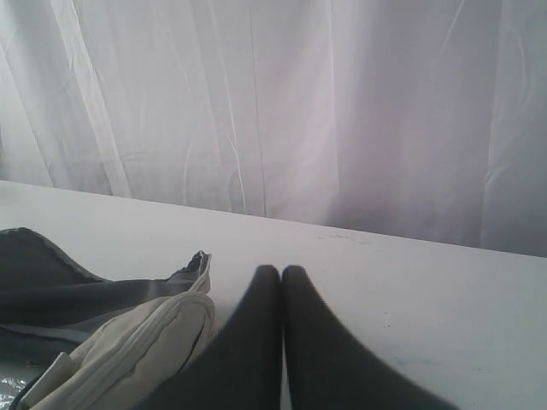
> Can you tell how far the spot at x=467, y=243 is from the camera?
(a) 400 mm (b) 2683 mm (c) 754 mm (d) 1422 mm
c
> Can you tell how far the spot at x=165, y=109 is from the camera?
(a) 422 mm (b) 906 mm
b
> Can you tell how far the spot at x=74, y=339 is from the camera?
(a) 220 mm (b) 423 mm (c) 811 mm (d) 115 mm
b
> Can you tell how far the spot at x=36, y=322 is from the camera?
(a) 227 mm (b) 1007 mm (c) 479 mm (d) 2118 mm
c
> Can you tell how far the spot at x=363, y=70 is from the camera?
(a) 695 mm (b) 150 mm (c) 69 mm (d) 322 mm
a
